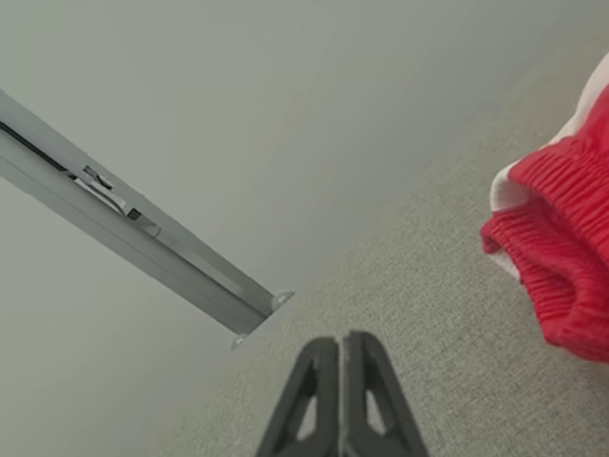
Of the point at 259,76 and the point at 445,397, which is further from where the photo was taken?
the point at 259,76

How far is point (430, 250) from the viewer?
35.6 cm

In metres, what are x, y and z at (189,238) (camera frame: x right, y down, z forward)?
(-0.134, 0.010, 0.748)

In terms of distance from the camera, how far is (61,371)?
807 mm

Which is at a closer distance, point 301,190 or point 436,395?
point 436,395

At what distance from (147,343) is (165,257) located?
121 mm

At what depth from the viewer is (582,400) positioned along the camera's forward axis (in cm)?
21.3

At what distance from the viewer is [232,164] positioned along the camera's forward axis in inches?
28.08

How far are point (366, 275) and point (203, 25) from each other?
14.33 inches

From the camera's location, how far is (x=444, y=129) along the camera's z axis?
0.706m

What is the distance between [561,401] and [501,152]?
188 mm

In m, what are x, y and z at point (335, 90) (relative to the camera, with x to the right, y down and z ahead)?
(0.030, -0.144, 0.683)

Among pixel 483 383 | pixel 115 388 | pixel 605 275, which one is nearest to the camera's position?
pixel 605 275

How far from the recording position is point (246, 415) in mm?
384

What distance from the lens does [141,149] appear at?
700 millimetres

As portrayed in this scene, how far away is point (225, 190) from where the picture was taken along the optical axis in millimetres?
726

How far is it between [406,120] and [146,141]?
0.277m

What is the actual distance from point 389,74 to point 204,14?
191 millimetres

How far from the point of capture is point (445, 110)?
0.698 m

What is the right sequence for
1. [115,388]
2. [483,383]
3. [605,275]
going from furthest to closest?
[115,388] → [483,383] → [605,275]

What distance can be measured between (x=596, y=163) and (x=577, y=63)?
233mm

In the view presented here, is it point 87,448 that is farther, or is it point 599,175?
point 87,448

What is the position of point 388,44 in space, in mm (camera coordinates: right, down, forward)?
(83, -185, 664)
